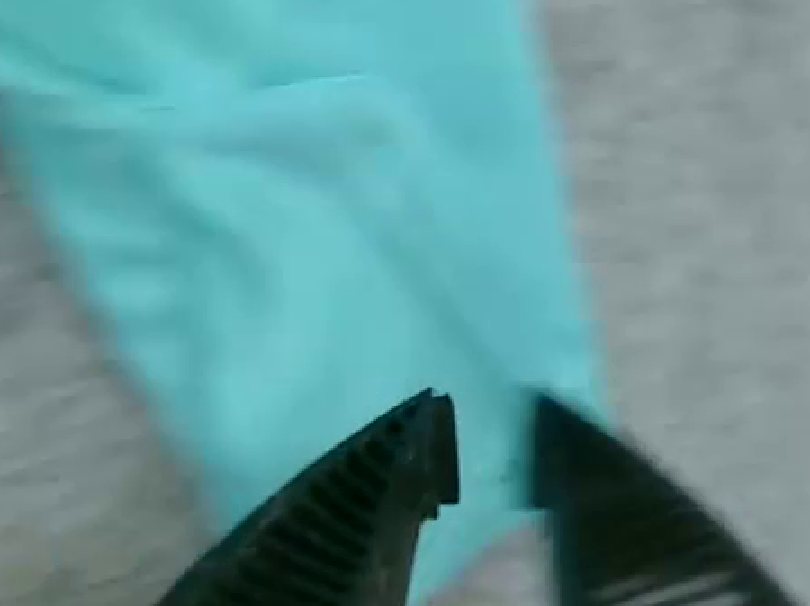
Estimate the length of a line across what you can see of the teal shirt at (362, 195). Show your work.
Physical size ≈ 12.1 cm
Opposite edges: (63, 256), (557, 157)
Apparent size = sqrt((557 - 63)^2 + (256 - 157)^2) = 504 px
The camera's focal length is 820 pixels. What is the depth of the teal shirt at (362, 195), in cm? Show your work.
Distance from the camera = focal length * physical size / apparent size = 820 * 12.1 / 504 = 19.7 cm
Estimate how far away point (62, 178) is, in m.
0.16
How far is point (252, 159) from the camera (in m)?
0.17
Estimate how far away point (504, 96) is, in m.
0.21
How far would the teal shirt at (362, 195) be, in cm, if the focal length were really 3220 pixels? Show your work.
Distance from the camera = focal length * physical size / apparent size = 3220 * 12.1 / 504 = 77.3 cm
